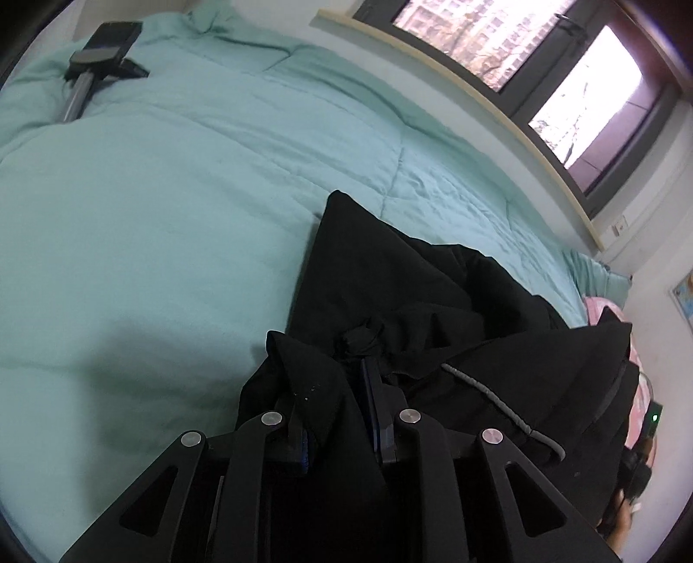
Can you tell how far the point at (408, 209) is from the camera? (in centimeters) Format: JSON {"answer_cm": 28.8}
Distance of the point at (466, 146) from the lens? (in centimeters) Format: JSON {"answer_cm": 63.0}
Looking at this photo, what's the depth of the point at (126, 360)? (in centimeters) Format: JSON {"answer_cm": 8.1}
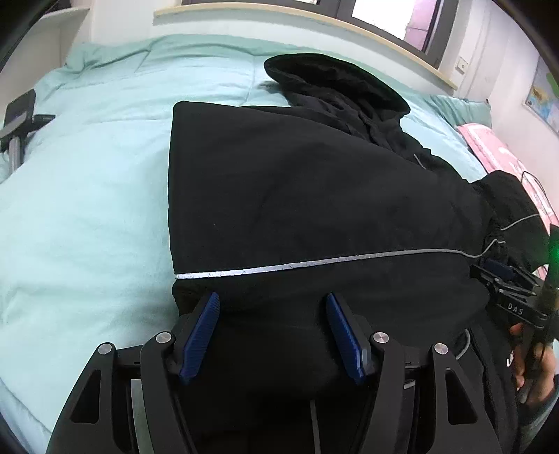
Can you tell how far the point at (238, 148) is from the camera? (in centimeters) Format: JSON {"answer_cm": 13.8}
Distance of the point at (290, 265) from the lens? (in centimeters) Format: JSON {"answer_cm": 11.6}
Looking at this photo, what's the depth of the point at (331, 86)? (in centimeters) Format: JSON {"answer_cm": 31.6}
